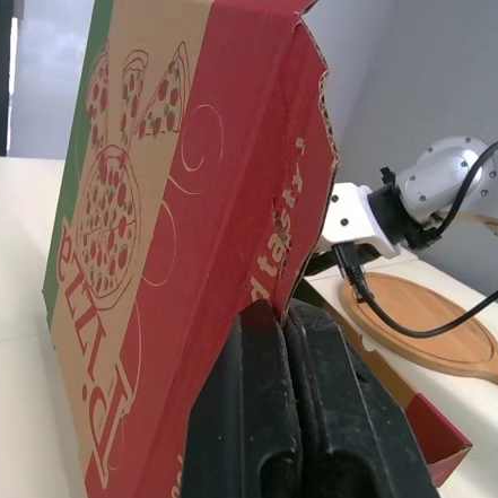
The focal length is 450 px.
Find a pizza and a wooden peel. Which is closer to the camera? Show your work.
Pizza: pixel (108, 217), depth: about 20.0 cm
Wooden peel: pixel (468, 350), depth: about 49.7 cm
Depths: 20.0 < 49.7
Answer: pizza
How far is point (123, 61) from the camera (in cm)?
19.4
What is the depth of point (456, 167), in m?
0.317
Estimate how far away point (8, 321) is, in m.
0.333
